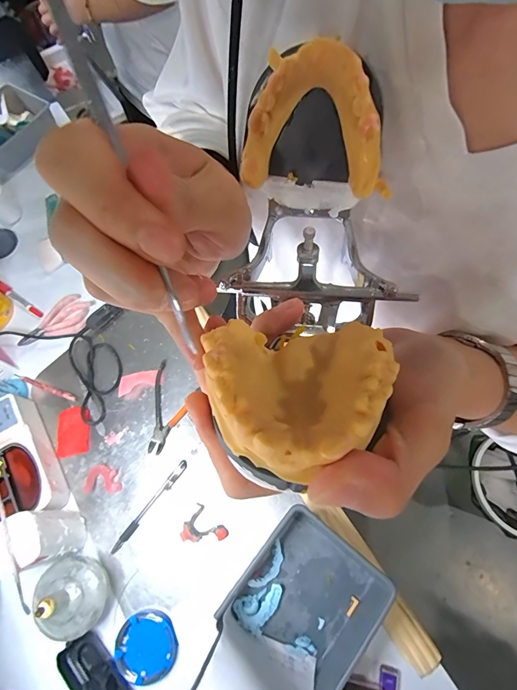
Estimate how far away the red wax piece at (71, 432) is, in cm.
61.1
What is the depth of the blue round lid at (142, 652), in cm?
49.0
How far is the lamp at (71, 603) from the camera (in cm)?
47.4
